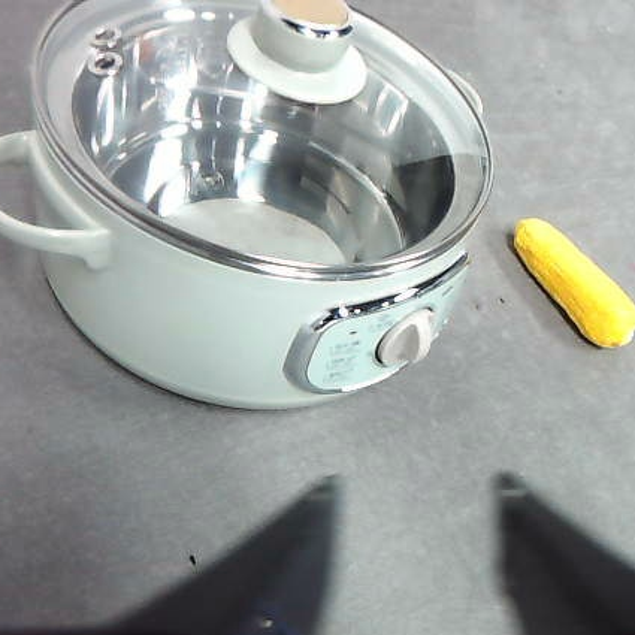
What's the remaining forward stroke to the knob at pixel (299, 27)?
23 cm

Would lining up on the knob at pixel (299, 27) mean heading right?
No

